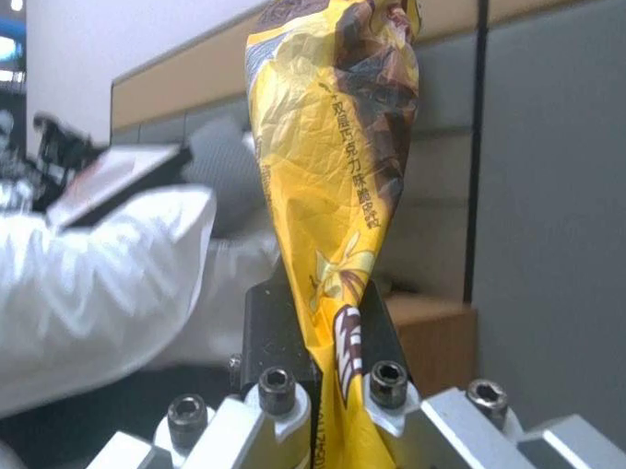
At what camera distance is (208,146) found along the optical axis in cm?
123.0

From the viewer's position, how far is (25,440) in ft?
2.708

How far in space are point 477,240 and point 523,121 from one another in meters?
0.223

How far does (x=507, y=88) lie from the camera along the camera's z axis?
104.8 cm

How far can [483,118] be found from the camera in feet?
3.573

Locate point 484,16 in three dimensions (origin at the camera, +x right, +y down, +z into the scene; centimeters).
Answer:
(38.3, -37.0, 107.1)

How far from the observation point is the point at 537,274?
1.028 m

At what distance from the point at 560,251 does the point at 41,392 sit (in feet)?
3.538

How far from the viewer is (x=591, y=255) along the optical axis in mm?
955

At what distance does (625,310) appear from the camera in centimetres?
92.1

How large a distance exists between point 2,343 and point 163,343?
1.079 feet

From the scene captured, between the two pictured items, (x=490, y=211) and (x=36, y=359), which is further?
(x=490, y=211)

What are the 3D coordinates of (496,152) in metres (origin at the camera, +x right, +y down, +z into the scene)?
(0.414, -0.139, 1.074)

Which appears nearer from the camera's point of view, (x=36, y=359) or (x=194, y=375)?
(x=36, y=359)

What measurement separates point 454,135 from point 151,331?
0.805m

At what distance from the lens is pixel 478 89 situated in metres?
1.096

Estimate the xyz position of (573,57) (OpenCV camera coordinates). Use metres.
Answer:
(0.514, -0.263, 0.955)

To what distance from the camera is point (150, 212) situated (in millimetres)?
1010

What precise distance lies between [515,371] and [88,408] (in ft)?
3.182

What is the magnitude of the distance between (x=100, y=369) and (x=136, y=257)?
0.637 ft

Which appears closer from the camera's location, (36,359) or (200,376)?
(36,359)
